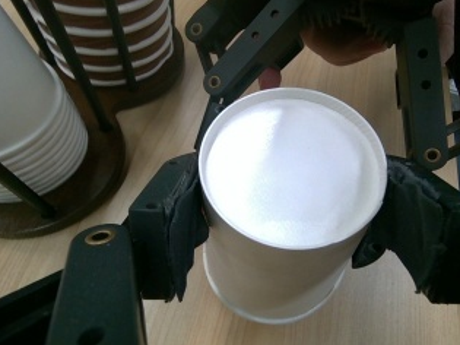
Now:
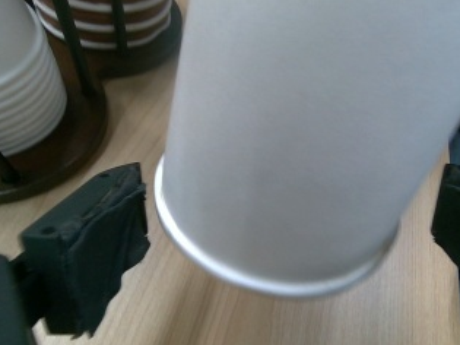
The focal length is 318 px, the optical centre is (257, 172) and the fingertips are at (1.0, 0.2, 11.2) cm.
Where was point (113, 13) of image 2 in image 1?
[119, 55]
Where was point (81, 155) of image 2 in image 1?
[104, 186]
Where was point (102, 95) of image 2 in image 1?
[118, 128]
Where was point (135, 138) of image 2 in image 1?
[150, 163]
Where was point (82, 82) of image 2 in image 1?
[99, 119]
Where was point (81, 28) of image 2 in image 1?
[90, 70]
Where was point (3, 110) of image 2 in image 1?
[37, 159]
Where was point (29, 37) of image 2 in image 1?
[51, 91]
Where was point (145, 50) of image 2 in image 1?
[152, 80]
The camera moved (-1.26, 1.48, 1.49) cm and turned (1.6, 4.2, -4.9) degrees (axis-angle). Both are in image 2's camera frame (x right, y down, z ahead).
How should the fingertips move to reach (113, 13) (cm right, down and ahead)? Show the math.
Match in image 1: (119, 55)
Lens distortion: small
With the camera's turn undone = (119, 55) rotated by (-1.6, -4.2, 4.9) degrees = (103, 49)
Shift in y = 49 - 13 = 36 px
Pixels from centre = 49 - 172 = -123 px
Depth = (focal length × move down - pixels from centre × move ahead) / shift = (318 × 1.48 - (-123) × 1.49) / 36 = (470.64 - (-183.27)) / 36 = 653.91 / 36 = 18.2 cm
Right of the camera = (x - centre x) × depth / focal length = (113 - 257) × 18.2 / 318 = -8.2 cm
Down from the camera = (y - centre y) × depth / focal length = (13 - 172) × 18.2 / 318 = -9.1 cm
From the fingertips = (right, down, depth) - fingertips = (-8.2, -9.1, 18.2) - (1.0, 0.2, 11.2) = (-9.2, -9.3, 7.0) cm
Between the fingers? no
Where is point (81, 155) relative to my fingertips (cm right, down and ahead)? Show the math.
Match in image 1: (104, 186)
Lens distortion: small
With the camera's turn undone = (104, 186) rotated by (-1.6, -4.2, 4.9) degrees = (73, 181)
Shift in y = 181 - 155 = 26 px
Pixels from centre = 181 - 172 = 9 px
Depth = (focal length × move down - pixels from centre × move ahead) / shift = (318 × 1.48 - 9 × 1.49) / 26 = (470.64 - 13.41) / 26 = 457.23 / 26 = 17.6 cm
Right of the camera = (x - centre x) × depth / focal length = (81 - 257) × 17.6 / 318 = -9.7 cm
Down from the camera = (y - centre y) × depth / focal length = (155 - 172) × 17.6 / 318 = -0.9 cm
From the fingertips = (right, down, depth) - fingertips = (-9.7, -0.9, 17.6) - (1.0, 0.2, 11.2) = (-10.7, -1.1, 6.4) cm
Between the fingers? no
